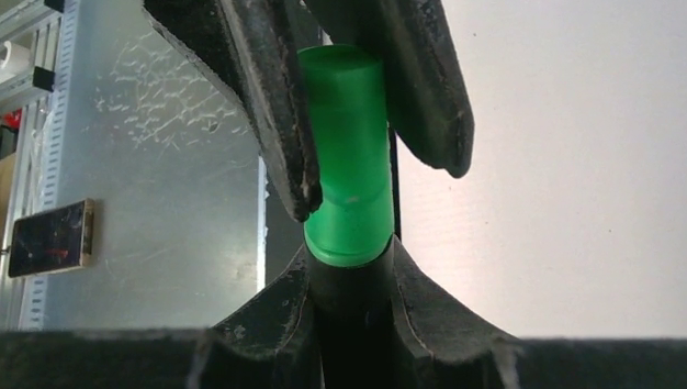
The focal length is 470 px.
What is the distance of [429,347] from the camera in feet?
0.215

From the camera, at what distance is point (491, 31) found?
33.3 centimetres

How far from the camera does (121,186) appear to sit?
1.729 feet

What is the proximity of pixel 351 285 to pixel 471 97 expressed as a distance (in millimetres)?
271

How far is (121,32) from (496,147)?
19.38 inches

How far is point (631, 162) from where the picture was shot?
0.890 ft

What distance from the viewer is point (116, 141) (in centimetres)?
54.8

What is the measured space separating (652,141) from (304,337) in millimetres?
274

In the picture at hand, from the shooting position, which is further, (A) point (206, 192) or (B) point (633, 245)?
(A) point (206, 192)

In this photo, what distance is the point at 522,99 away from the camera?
1.024ft

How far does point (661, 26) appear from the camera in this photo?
275mm

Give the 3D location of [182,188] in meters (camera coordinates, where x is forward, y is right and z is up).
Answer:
(0.472, -0.158, 0.006)

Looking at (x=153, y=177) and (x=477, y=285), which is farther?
(x=153, y=177)

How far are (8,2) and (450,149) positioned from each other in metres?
1.978

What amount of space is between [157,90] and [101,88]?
0.364 ft

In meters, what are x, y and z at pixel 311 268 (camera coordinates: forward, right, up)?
(0.094, -0.006, -0.015)

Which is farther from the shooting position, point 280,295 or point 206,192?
point 206,192

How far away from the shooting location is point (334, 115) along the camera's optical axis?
7.7cm

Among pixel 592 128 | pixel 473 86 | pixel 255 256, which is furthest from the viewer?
pixel 255 256

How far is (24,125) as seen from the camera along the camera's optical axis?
0.680 m

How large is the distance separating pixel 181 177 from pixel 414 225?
0.256 meters

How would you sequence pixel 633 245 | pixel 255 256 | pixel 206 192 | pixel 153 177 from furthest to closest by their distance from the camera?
pixel 153 177 → pixel 206 192 → pixel 255 256 → pixel 633 245

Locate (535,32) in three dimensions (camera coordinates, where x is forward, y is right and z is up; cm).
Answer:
(31.5, 13.1, 11.0)
